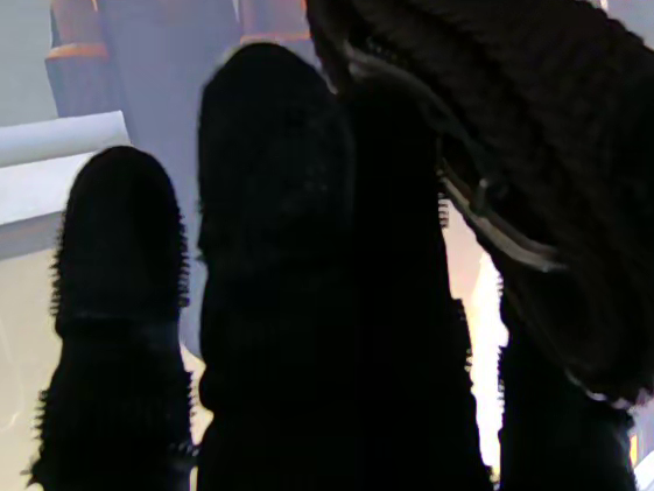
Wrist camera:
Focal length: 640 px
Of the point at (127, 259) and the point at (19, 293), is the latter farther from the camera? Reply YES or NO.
YES
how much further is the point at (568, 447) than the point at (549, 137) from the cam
By about 2.4 centimetres.
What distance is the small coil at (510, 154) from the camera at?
Approximately 9.6 centimetres.
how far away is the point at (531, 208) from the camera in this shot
That's 9.7 centimetres.
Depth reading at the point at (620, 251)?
Close to 8.7 centimetres.
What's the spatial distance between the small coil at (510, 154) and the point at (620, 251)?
2.2 centimetres
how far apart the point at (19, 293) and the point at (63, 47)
Close to 12.6 centimetres.
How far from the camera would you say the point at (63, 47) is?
Roughly 33.7 centimetres.
